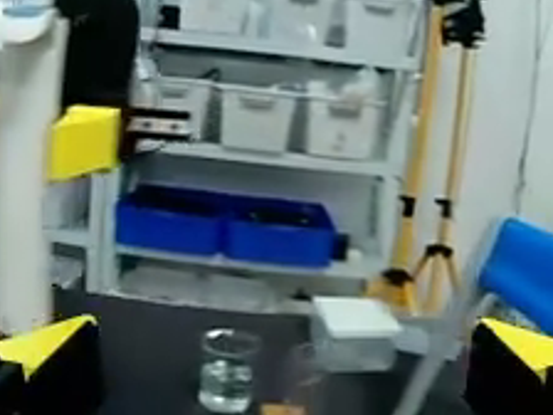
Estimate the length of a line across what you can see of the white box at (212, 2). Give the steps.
True span ≈ 25.8 cm
Endpoints: (182, 0), (248, 6)
Apparent span = √((248 − 182)² + (6 − 0)²) = 66 px
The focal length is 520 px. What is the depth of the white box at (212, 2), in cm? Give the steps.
Depth = focal length × true span / apparent span = 520 × 25.8 / 66 = 203.3 cm
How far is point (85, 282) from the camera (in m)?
2.06
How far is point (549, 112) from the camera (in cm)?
264.5
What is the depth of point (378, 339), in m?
0.67
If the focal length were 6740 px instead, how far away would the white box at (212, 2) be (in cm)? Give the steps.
Depth = focal length × true span / apparent span = 6740 × 25.8 / 66 = 2634.7 cm
